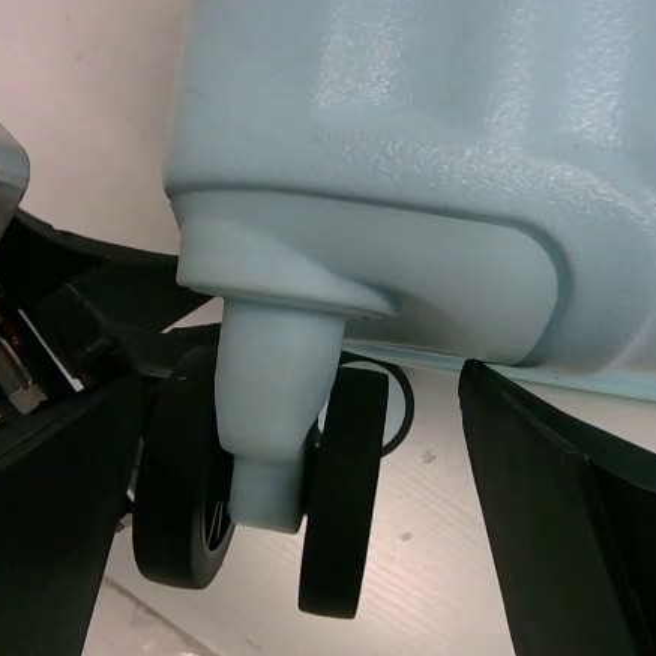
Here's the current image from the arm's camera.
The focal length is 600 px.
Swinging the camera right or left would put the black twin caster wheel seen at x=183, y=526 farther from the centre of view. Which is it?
right
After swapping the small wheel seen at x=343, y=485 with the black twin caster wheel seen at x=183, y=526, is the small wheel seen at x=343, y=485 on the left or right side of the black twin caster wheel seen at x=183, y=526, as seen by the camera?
left
